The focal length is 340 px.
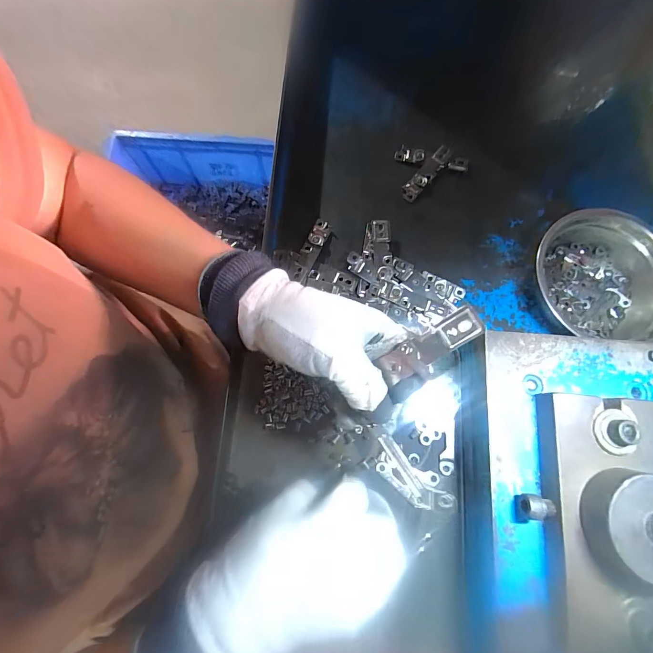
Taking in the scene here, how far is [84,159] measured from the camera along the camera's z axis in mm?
262

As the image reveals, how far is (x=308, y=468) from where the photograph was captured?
28.3 centimetres

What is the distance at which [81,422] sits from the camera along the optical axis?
20.5cm

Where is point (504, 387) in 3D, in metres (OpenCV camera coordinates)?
(0.133, 0.046, 0.253)

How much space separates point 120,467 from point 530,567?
0.925 feet

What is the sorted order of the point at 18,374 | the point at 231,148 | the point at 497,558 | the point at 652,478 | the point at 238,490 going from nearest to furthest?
the point at 18,374 < the point at 652,478 < the point at 497,558 < the point at 238,490 < the point at 231,148

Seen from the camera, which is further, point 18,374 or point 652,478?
point 652,478

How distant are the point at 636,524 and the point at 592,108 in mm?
480

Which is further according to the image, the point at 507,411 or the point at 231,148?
the point at 231,148

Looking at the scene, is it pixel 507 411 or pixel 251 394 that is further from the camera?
pixel 251 394

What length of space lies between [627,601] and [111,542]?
321mm

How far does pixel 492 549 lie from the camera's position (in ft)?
0.76

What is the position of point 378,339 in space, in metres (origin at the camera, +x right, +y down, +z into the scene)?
(0.033, 0.008, 0.220)

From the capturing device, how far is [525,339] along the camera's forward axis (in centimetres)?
25.8

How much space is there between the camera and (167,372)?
0.28 metres

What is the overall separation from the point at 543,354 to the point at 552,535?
12.3cm

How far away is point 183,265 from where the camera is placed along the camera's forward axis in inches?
10.08

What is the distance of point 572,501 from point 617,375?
0.344ft

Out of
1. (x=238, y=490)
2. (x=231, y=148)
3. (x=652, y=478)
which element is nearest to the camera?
(x=652, y=478)

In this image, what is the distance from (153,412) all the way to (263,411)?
0.270 feet

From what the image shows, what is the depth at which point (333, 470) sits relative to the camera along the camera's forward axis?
280mm

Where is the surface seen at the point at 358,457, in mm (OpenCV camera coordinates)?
(27, 108, 283)

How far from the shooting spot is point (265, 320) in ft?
0.69
